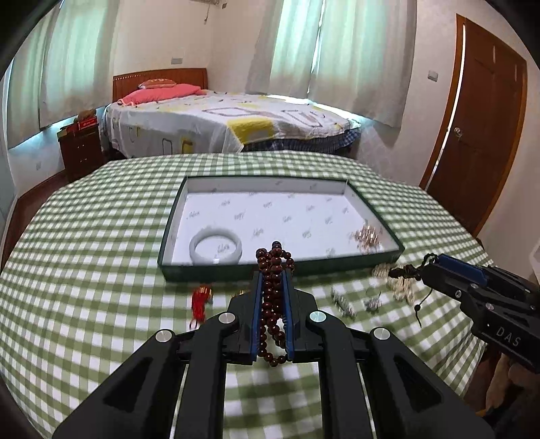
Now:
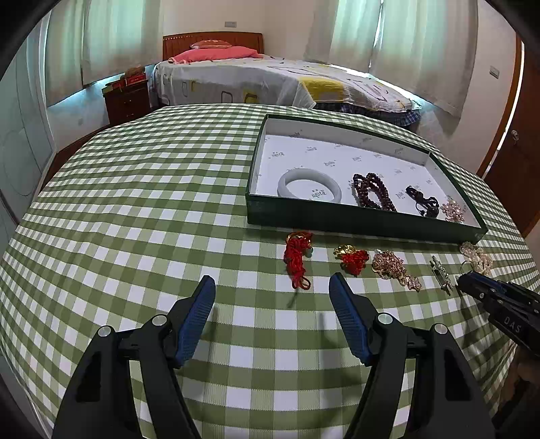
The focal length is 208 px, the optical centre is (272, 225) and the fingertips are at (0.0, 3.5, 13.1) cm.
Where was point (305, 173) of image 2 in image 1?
[213, 231]
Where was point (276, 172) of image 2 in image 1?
[190, 233]
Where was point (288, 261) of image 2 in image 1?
[193, 310]
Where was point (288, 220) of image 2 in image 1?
[195, 276]
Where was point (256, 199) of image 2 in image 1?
[164, 267]
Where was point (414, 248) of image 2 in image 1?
[314, 283]
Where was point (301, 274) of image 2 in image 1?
[202, 319]
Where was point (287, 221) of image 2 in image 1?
[194, 276]
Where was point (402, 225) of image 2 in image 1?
[299, 267]
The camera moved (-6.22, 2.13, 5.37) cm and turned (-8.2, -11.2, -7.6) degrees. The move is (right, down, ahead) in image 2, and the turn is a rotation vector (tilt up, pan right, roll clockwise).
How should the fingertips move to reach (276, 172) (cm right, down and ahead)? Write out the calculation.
Same point in image 1: (190, 233)
Lens distortion: too large to triangulate
Depth by eye ≈ 24.1 cm
Right of the camera ≈ 0.5 cm
Down from the camera ≈ -6.3 cm
From the fingertips = (right, down, depth) − fingertips = (0.5, -6.3, 24.1) − (0.0, 3.5, 13.1) = (0.5, -9.8, 11.0) cm
Would the fingertips close on that exact spot? no
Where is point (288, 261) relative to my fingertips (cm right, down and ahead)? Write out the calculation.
Same point in image 1: (193, 310)
Lens distortion: too large to triangulate
Depth by eye ≈ 15.7 cm
Right of the camera = (x − centre x) × depth ÷ focal length = (288 − 272) × 15.7 ÷ 208 = 1.2 cm
Down from the camera = (y − centre y) × depth ÷ focal length = (261 − 225) × 15.7 ÷ 208 = 2.7 cm
From the fingertips = (right, down, depth) − fingertips = (1.2, 2.7, 15.7) − (0.0, 3.5, 13.1) = (1.2, -0.8, 2.6) cm
Would the fingertips close on that exact spot? no
